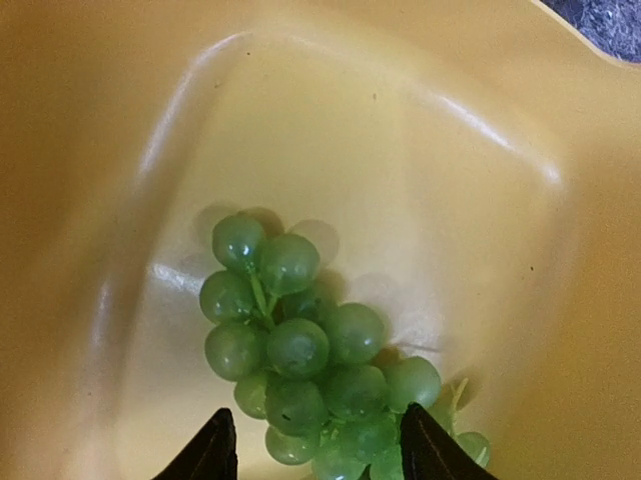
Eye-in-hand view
is a 3 cm opening between the fingers too small for the lumpy green fruit near (296,345)? Answer yes or no.
No
To reach the lumpy green fruit near (296,345), does the yellow tub near (457,139) need to go left or right, judging by the image?
Left
To get to the lumpy green fruit near (296,345), does the yellow tub near (457,139) need to travel up or down in the frame?
Down
